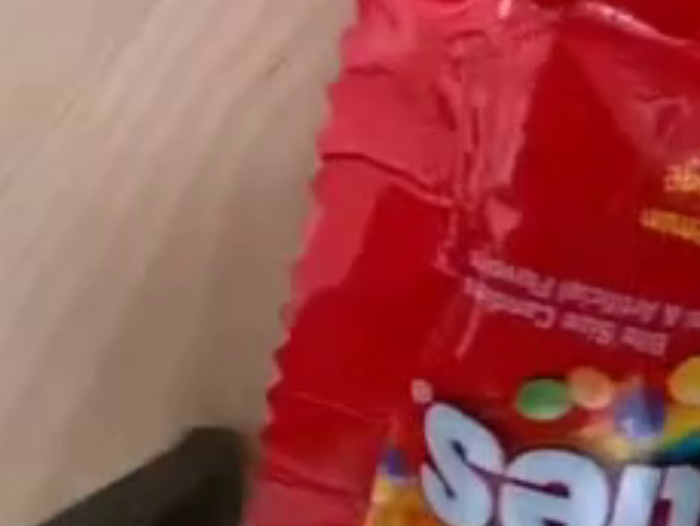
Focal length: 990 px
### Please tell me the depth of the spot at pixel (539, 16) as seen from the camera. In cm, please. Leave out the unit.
7.6

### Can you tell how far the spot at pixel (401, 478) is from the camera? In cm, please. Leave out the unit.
8.5

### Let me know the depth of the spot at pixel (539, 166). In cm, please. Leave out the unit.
7.7

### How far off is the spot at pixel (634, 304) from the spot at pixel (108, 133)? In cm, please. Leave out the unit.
4.8

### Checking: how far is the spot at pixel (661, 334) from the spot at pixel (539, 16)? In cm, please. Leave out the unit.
2.7

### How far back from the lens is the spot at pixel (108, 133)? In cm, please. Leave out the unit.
9.1

